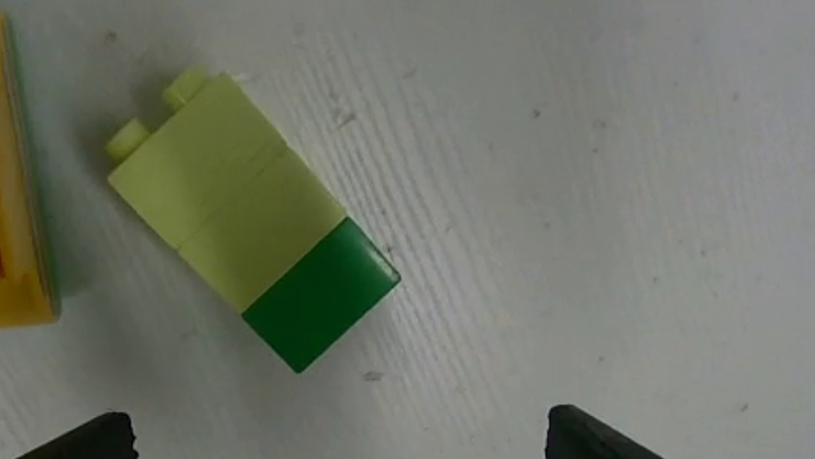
In gripper-forward terms, how far away is the dark green brick at <343, 278> from the tips? (Unit: mm) A rough figure will do. Leave out the unit.
31
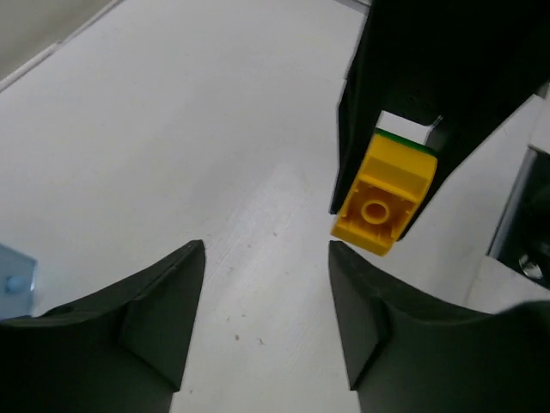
In gripper-forward terms, how far away is the orange-yellow lego at <388, 189> from the tips? (Unit: mm) A rough figure will do. Leave out the unit.
26
